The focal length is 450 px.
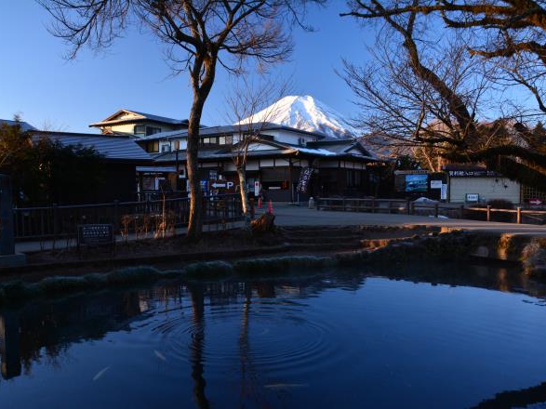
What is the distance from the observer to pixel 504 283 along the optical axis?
34.1 ft

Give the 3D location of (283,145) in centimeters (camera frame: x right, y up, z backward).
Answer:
(72, 417, -3181)

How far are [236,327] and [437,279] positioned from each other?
605cm

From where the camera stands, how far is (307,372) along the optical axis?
5.19 m

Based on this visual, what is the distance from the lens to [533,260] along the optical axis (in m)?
11.5

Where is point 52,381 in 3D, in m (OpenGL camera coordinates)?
(-2.52, -2.03, -5.15)

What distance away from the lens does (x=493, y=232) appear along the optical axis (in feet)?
45.9

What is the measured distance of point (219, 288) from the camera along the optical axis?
947cm

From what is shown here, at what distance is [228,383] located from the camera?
493 centimetres

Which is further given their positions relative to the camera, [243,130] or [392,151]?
[243,130]

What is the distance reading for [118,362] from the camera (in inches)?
220

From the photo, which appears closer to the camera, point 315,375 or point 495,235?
point 315,375

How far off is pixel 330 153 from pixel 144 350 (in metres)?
28.5

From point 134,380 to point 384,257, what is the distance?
29.9 ft

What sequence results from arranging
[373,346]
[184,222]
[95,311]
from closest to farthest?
[373,346] < [95,311] < [184,222]

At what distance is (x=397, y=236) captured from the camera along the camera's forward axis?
15.8m

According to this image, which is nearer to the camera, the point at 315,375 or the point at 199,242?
the point at 315,375

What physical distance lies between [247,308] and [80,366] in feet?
10.1

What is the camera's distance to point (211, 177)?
1253 inches

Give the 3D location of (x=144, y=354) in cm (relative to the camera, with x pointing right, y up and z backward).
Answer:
(-166, -194, -583)

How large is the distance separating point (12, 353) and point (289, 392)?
3.89 meters

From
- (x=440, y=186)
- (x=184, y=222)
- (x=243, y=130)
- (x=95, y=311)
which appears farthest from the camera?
(x=440, y=186)

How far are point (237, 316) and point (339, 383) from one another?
2772 mm
